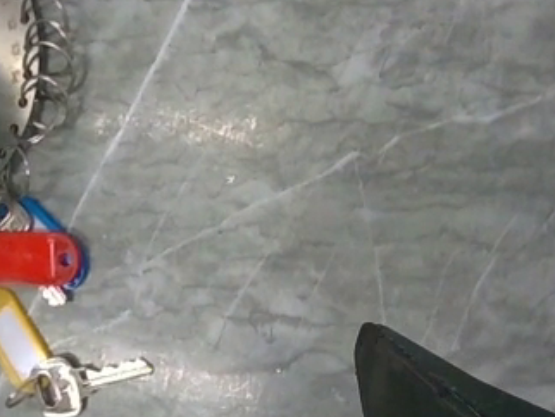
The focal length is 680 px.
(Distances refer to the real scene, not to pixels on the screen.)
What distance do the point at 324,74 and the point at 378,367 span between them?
0.135 metres

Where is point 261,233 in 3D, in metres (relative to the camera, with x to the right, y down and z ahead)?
(-0.006, 0.009, 0.252)

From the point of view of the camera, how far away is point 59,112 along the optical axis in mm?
268

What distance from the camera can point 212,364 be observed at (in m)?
0.256

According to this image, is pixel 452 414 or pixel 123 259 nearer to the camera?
pixel 452 414

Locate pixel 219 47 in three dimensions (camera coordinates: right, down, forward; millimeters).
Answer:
(-22, -60, 256)

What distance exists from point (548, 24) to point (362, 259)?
9.5cm

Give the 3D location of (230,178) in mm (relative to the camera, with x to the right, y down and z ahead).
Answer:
(-18, -11, 255)

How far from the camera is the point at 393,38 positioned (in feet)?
0.798

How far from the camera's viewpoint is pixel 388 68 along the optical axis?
244 mm

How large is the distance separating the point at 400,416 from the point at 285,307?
127mm

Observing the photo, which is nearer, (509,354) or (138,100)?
(509,354)

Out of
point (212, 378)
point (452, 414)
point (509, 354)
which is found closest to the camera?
point (452, 414)

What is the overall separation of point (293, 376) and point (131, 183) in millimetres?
97

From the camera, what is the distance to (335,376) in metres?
0.246

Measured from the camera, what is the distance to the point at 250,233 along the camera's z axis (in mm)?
253

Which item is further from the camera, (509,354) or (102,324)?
(102,324)

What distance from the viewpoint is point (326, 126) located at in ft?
0.813

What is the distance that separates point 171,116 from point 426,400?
17.5 centimetres

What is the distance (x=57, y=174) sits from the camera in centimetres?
27.0

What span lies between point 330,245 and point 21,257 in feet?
0.404

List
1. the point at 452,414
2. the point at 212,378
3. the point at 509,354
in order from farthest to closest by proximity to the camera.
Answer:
the point at 212,378, the point at 509,354, the point at 452,414

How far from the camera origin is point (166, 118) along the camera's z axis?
0.260m
